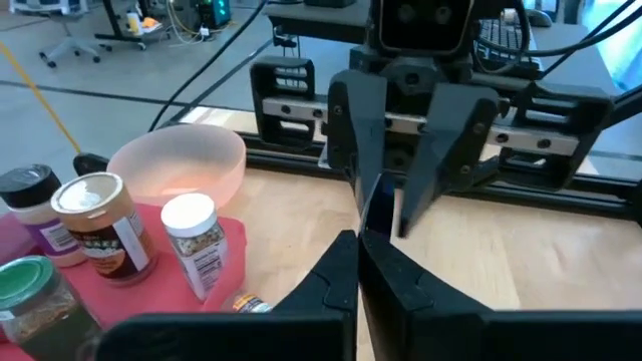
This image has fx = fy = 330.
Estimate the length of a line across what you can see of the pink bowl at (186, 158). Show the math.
True size: about 16.8 cm
Edge pixels: (108, 164), (244, 166)
Apparent size = sqrt((244 - 108)^2 + (166 - 164)^2) = 136 px
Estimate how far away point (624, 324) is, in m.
0.035
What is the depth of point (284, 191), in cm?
47.2
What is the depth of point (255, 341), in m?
0.036
